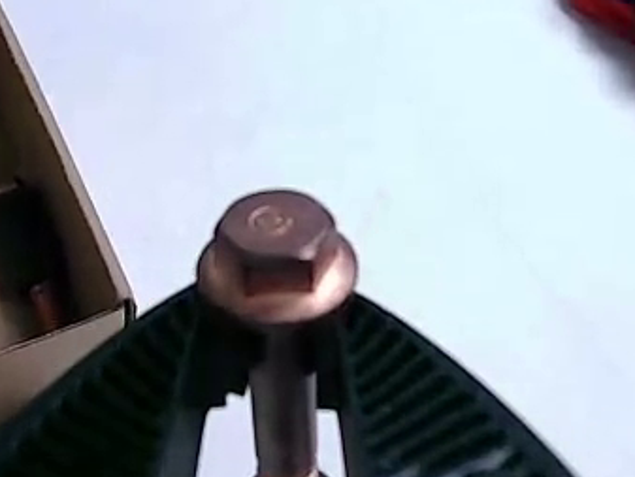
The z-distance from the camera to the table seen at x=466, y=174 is 386 mm.
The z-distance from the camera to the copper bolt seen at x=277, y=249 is 116 mm.
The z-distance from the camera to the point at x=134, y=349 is 113 mm.
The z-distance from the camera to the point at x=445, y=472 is 93 mm.
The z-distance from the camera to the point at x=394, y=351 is 113 mm.
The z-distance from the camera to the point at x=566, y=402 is 330 mm.
